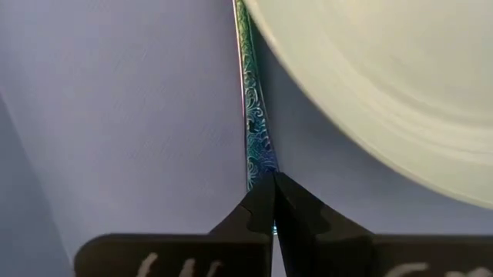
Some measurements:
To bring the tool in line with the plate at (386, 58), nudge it right.
